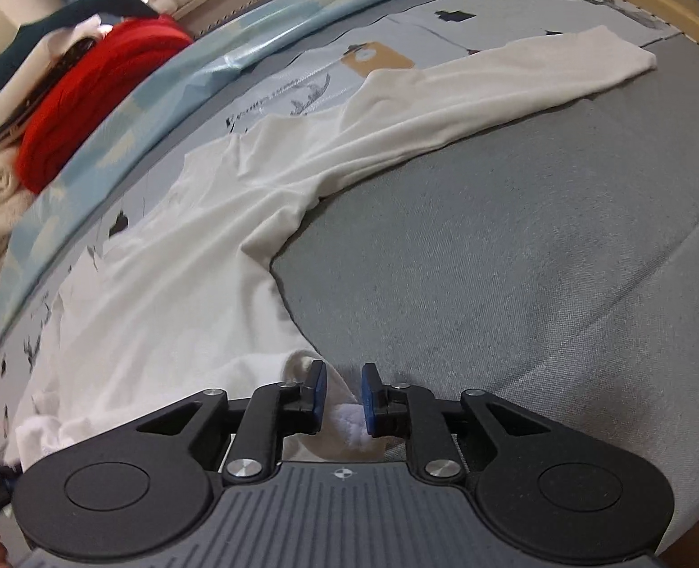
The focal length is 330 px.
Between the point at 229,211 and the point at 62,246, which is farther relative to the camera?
the point at 62,246

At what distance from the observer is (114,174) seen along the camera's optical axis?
1.672 feet

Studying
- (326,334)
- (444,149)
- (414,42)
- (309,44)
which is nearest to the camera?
(326,334)

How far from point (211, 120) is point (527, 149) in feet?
1.443

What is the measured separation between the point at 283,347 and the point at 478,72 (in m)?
0.321

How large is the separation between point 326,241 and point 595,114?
0.882ft

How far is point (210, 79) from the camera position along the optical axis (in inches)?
18.84

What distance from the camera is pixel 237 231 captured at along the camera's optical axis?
0.289m

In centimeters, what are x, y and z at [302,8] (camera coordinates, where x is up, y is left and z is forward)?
(58.1, 9.5, 53.1)

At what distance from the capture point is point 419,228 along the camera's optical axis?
0.751ft

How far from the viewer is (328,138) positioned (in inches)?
12.09

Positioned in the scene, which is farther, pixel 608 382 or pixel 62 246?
pixel 62 246

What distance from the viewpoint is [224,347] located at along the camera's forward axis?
24.0cm

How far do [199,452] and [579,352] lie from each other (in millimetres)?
187

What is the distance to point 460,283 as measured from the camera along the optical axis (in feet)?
0.657

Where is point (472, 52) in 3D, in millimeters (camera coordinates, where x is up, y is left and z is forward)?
(268, -144, 305)

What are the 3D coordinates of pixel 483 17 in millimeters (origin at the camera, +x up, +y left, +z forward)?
(377, -191, 338)

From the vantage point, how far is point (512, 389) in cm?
16.3

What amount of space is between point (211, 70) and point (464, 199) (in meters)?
0.524

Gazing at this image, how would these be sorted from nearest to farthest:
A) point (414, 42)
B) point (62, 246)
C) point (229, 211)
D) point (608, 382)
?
point (608, 382), point (229, 211), point (414, 42), point (62, 246)

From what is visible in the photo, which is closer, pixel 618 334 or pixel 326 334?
pixel 618 334

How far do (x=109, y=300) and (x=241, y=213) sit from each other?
212mm

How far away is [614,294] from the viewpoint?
0.158m
